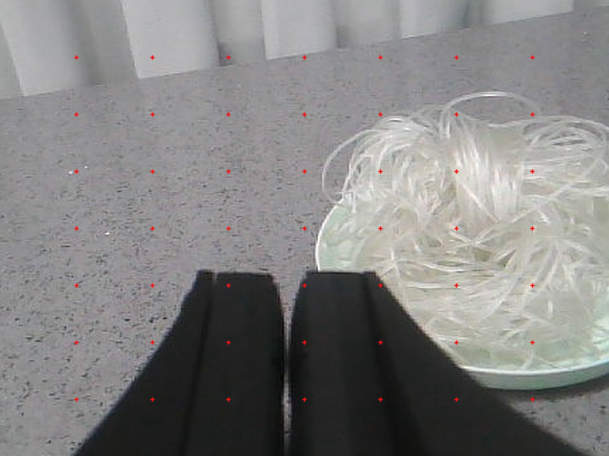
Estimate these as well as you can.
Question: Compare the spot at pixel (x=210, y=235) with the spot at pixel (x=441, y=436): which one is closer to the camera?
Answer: the spot at pixel (x=441, y=436)

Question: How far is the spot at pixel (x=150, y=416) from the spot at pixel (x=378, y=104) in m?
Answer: 0.510 m

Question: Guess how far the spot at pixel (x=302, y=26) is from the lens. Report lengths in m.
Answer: 0.671 m

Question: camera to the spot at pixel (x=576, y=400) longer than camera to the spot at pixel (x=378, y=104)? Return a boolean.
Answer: false

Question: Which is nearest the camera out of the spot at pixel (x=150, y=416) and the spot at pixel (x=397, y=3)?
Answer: the spot at pixel (x=150, y=416)

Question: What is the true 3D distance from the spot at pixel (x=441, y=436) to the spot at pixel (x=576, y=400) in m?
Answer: 0.258 m

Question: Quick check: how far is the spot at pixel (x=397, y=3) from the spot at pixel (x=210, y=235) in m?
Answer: 0.371 m

